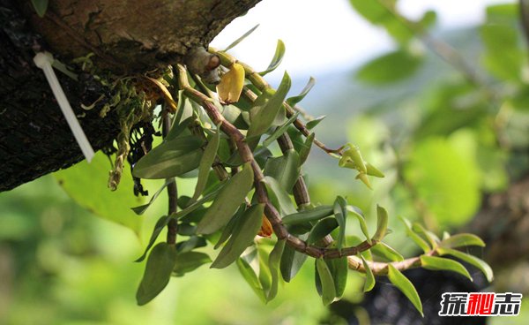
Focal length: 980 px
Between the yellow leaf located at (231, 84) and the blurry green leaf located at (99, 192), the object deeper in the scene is the blurry green leaf.
